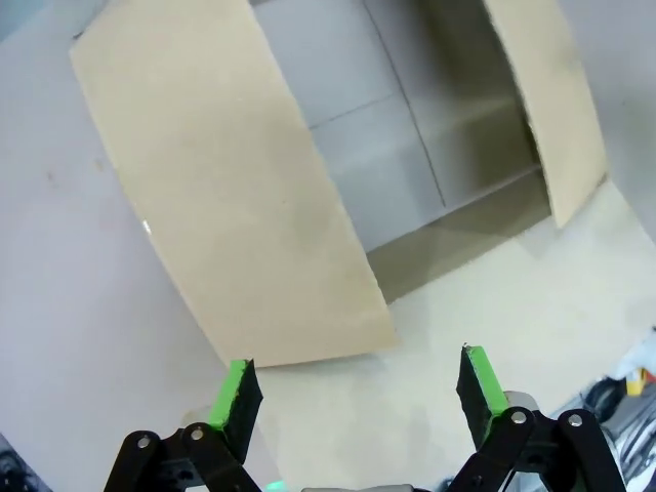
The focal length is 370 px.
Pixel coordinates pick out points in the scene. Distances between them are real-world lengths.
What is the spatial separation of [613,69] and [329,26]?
1.300 ft

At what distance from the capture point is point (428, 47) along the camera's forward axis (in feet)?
1.024

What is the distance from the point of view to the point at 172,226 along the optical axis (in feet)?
0.670

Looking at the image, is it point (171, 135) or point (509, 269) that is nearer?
point (171, 135)

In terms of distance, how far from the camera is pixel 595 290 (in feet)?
0.739

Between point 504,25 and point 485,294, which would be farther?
point 485,294

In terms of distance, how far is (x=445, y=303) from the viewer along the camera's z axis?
24.4cm

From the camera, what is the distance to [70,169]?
282mm

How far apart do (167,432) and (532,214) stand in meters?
0.428

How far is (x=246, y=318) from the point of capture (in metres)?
0.217

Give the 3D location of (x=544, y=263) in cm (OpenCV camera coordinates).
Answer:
(15.9, 0.9, 24.2)

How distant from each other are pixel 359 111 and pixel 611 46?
0.398 meters

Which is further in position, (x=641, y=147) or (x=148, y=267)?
(x=641, y=147)

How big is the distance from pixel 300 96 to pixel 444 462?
11.96 inches

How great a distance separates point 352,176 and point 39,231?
1.024 feet

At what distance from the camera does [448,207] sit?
35.4 centimetres

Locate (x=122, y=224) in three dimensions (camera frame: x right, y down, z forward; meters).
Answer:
(-0.188, -0.024, 0.304)

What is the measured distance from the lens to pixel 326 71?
0.993ft

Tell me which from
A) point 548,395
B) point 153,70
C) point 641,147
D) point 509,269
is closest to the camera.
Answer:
point 153,70

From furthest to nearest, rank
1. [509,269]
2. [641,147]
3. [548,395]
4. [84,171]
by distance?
1. [641,147]
2. [84,171]
3. [509,269]
4. [548,395]

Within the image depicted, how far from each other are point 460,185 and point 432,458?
25.3cm

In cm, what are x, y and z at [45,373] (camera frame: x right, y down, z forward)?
(-32.2, 13.9, 32.0)

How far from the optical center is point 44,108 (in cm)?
26.2
